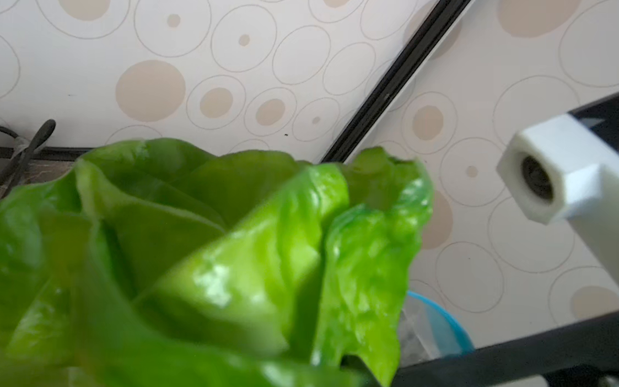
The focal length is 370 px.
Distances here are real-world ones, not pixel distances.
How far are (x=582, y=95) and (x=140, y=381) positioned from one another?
643 millimetres

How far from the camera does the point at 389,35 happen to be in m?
0.668

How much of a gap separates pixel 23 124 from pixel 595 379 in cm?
59.3

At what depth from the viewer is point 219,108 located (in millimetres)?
607

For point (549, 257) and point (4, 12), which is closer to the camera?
point (4, 12)

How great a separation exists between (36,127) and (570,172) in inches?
22.73

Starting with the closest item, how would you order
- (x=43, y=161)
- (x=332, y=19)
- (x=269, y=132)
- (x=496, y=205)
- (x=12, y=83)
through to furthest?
(x=12, y=83) < (x=43, y=161) < (x=332, y=19) < (x=496, y=205) < (x=269, y=132)

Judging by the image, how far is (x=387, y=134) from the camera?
30.36 inches

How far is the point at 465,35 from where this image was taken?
0.660 m

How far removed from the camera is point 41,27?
1.246 ft

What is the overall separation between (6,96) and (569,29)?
760mm

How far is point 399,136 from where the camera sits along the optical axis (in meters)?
0.750

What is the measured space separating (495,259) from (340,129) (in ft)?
1.149

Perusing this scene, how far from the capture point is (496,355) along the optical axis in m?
0.134

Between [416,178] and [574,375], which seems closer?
[416,178]

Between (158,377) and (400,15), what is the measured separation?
2.248 feet

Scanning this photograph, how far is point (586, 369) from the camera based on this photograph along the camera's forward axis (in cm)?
12.9

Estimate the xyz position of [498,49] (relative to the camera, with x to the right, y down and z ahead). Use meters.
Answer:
(0.285, -0.212, 0.625)

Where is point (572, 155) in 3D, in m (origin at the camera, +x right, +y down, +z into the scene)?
(0.093, -0.014, 0.154)

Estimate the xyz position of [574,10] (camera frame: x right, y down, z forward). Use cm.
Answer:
(34.8, -23.4, 55.8)

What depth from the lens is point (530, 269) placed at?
603 mm

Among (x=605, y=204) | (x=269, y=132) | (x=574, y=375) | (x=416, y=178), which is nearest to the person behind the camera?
(x=416, y=178)

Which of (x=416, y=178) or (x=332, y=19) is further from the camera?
(x=332, y=19)
